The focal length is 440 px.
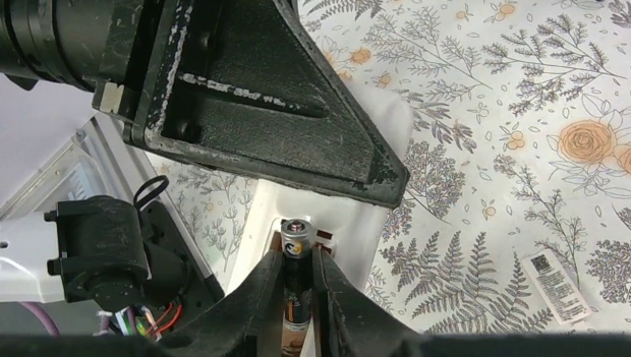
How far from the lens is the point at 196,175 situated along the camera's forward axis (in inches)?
20.28

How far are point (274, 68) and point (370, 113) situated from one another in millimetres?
36

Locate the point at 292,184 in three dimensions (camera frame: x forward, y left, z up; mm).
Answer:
(148, 8, -2)

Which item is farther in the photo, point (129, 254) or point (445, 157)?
point (445, 157)

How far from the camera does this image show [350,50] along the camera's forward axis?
1.628ft

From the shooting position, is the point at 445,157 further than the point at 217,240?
No

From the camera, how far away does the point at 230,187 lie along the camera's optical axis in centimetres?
48.8

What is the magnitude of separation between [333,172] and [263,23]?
55 millimetres

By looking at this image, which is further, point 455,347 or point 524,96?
point 524,96

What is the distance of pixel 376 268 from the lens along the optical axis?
39.1 centimetres

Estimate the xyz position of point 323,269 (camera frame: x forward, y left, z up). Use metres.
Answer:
(0.121, -0.002, -0.025)

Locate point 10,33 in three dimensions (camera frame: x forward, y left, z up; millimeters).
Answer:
(167, 117, 56)

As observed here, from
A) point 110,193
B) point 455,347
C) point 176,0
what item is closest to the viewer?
point 455,347

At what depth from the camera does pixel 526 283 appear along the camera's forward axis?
0.341 meters

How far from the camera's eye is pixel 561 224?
1.144 feet

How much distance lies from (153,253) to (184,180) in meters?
0.123

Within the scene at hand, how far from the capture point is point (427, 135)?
0.422 meters

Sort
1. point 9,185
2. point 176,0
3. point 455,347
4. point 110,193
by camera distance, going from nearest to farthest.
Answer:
point 455,347
point 176,0
point 110,193
point 9,185

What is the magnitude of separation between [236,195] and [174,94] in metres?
0.349

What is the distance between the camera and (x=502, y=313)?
0.340 m

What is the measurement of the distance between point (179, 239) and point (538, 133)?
370 millimetres

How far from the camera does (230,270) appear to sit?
44.8cm

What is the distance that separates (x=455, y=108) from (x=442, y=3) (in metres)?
0.127
